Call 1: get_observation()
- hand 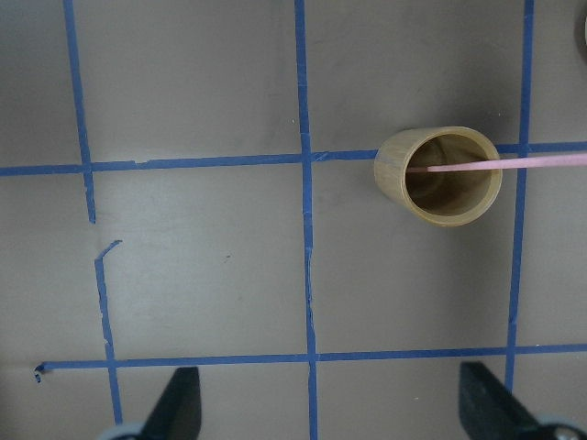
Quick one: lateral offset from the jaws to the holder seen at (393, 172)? About 0.07 m right.
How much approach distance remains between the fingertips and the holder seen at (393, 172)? Roughly 0.22 m ahead of the tips.
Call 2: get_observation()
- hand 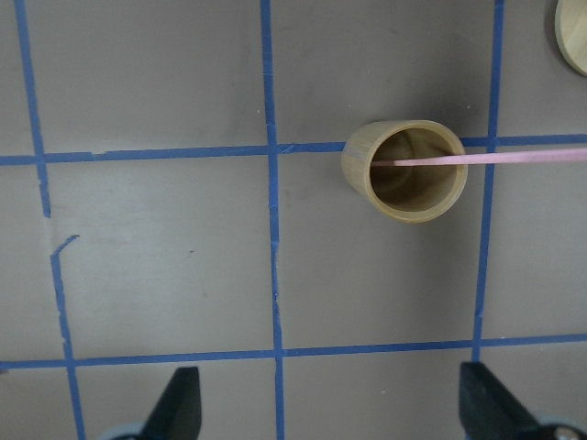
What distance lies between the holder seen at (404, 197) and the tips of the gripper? The gap is 0.29 m.
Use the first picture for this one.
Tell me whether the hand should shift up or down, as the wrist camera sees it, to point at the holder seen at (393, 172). Up from the camera's view.
